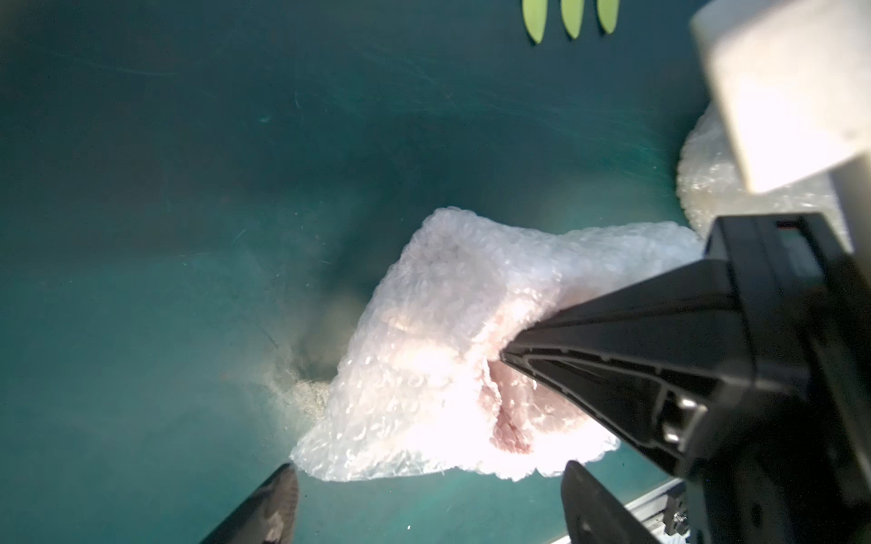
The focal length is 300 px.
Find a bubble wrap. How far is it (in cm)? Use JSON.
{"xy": [428, 405], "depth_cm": 12.7}
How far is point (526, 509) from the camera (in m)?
0.30
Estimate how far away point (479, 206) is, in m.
0.19
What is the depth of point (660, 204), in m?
0.24
